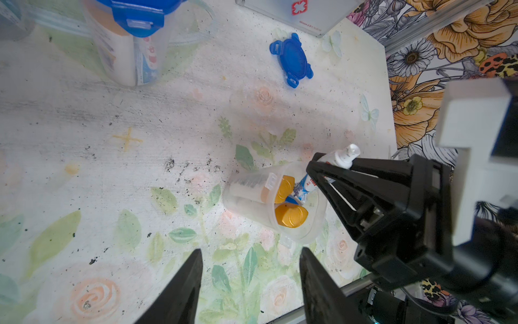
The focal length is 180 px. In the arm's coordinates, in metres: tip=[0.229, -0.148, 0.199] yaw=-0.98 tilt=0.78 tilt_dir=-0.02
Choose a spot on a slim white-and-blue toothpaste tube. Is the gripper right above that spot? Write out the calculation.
Slim white-and-blue toothpaste tube: pixel (304, 185)
Where the gripper would land: (186, 212)
Offset right in the picture ≈ 0.105 m
Offset up in the picture ≈ 0.036 m
Picture right, in the arm's axes = (cos(yaw), sin(yaw)) = (cos(-0.98), sin(-0.98)) = (0.557, -0.830)
Picture up, in the arm's axes = (-sin(yaw), cos(yaw)) = (0.830, 0.557)
Move = offset right × picture right + offset up × picture up = 0.105 × (0.557, -0.830) + 0.036 × (0.830, 0.557) = (0.088, -0.067) m
New position = tip + move = (0.229, -0.148) + (0.088, -0.067) = (0.317, -0.215) m
Length of the move = √(0.088² + (-0.067)²) = 0.111 m
Lined up (within 0.02 m)? 0.111 ≥ 0.02, so no
